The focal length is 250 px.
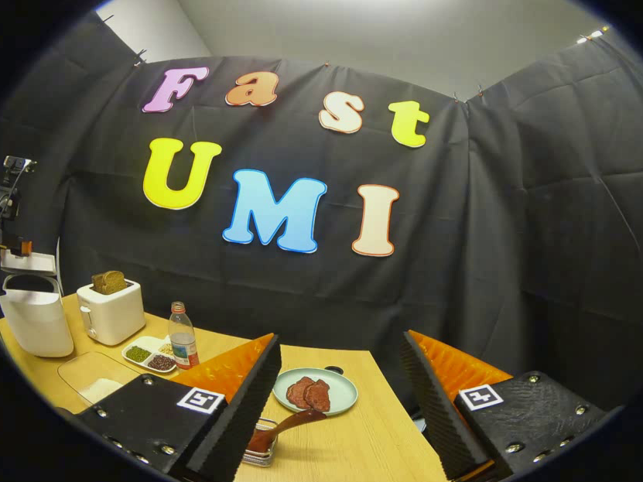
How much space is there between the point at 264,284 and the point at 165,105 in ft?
3.35

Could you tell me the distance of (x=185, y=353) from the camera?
0.43 m

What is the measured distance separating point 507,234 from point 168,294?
127.4 centimetres

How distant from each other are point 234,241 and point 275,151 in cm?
41.7

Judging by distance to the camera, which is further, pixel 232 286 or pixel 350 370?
pixel 232 286

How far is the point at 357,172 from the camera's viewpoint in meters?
0.92

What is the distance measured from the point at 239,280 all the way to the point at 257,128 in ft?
2.21

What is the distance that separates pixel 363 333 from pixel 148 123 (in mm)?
1373

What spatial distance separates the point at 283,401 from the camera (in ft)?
1.36

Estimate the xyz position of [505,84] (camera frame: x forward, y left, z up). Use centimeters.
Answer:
(72.6, -89.9, 87.8)

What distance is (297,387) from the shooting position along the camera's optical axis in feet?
1.56

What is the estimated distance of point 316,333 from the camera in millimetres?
858

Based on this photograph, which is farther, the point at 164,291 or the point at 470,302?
the point at 164,291

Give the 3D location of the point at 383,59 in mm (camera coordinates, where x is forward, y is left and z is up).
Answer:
(1289, -416, 1483)

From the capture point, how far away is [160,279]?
0.82 meters

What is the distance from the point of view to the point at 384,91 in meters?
0.98

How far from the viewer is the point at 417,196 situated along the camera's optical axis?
0.93 metres

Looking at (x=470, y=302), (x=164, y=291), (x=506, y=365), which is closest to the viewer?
(x=506, y=365)

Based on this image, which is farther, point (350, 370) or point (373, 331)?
point (373, 331)

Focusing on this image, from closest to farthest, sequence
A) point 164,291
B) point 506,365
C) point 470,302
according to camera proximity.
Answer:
1. point 506,365
2. point 470,302
3. point 164,291

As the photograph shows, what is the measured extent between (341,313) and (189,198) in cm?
74.9

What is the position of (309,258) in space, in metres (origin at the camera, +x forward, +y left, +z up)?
(0.878, 0.041, -0.068)

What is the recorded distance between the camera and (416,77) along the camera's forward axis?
129.0 cm
